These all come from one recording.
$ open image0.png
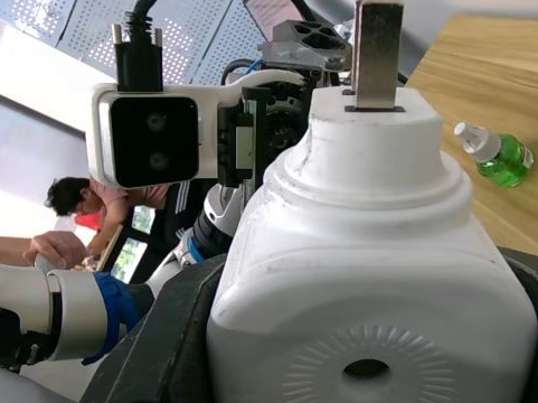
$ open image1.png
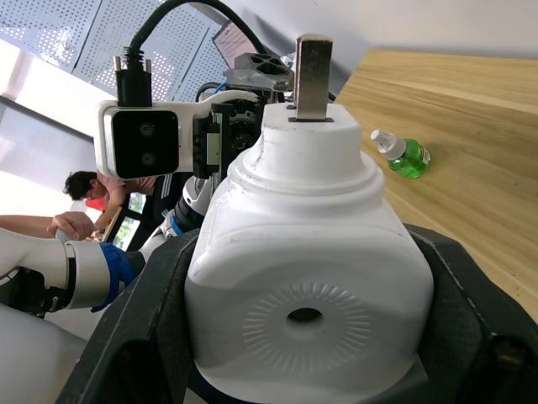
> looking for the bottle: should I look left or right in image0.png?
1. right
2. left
1
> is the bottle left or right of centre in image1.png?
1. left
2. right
2
